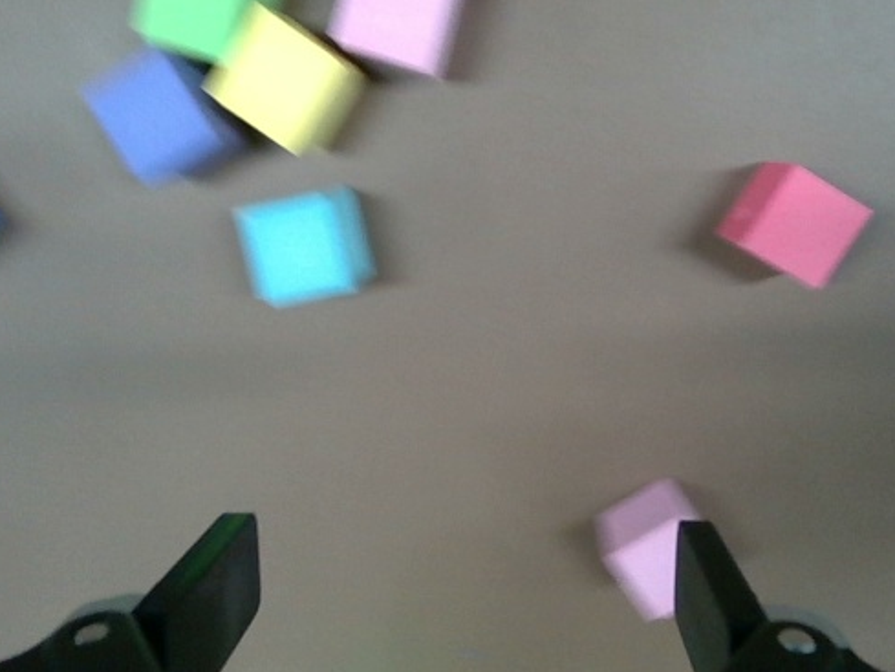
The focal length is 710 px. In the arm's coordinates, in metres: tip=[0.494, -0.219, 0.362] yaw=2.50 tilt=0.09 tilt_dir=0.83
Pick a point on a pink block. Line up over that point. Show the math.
Pink block: at (639, 526)
Spot straight below the gripper: (503, 283)
Offset right in the image ~ 0.097 m
Offset up in the image ~ -0.176 m
Image right, in the arm's axes = (cos(yaw), sin(yaw)) = (cos(2.50), sin(2.50)) = (-0.801, 0.598)
Image up, in the arm's axes = (-sin(yaw), cos(yaw)) = (-0.598, -0.801)
Move = offset right * image right + offset up * image up = 0.097 * (-0.801, 0.598) + (-0.176) * (-0.598, -0.801) = (0.028, 0.199) m
New position = tip + move = (0.494, -0.219) + (0.028, 0.199) = (0.522, -0.020) m
Distance to move = sqrt(0.028**2 + 0.199**2) = 0.201 m
Lined up to begin with (within 0.02 m)? 0.201 >= 0.02, so no
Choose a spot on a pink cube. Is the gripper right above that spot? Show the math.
Pink cube: at (793, 222)
Spot straight below the gripper: (503, 283)
Offset right in the image ~ 0.186 m
Offset up in the image ~ 0.048 m
Image right, in the arm's axes = (cos(yaw), sin(yaw)) = (cos(2.50), sin(2.50)) = (-0.801, 0.598)
Image up, in the arm's axes = (-sin(yaw), cos(yaw)) = (-0.598, -0.801)
Move = offset right * image right + offset up * image up = 0.186 * (-0.801, 0.598) + 0.048 * (-0.598, -0.801) = (-0.178, 0.073) m
New position = tip + move = (0.494, -0.219) + (-0.178, 0.073) = (0.316, -0.146) m
Distance to move = sqrt((-0.178)**2 + 0.073**2) = 0.192 m
Lined up (within 0.02 m)? 0.192 >= 0.02, so no
